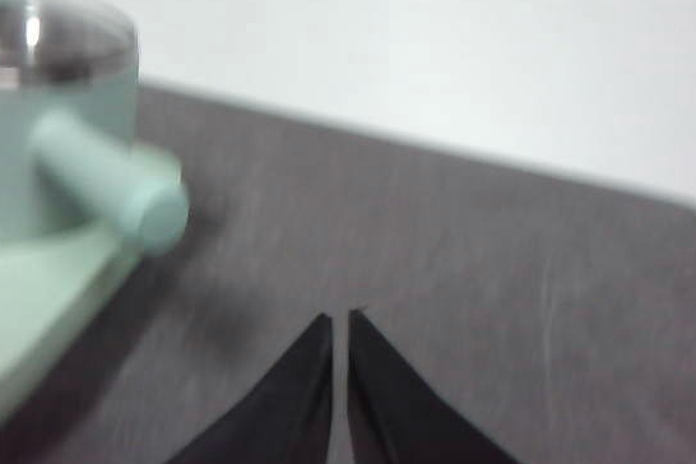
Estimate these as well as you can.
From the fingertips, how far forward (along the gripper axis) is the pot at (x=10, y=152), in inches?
5.8 inches
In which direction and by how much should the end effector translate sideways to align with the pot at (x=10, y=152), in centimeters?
left by 14.9 centimeters
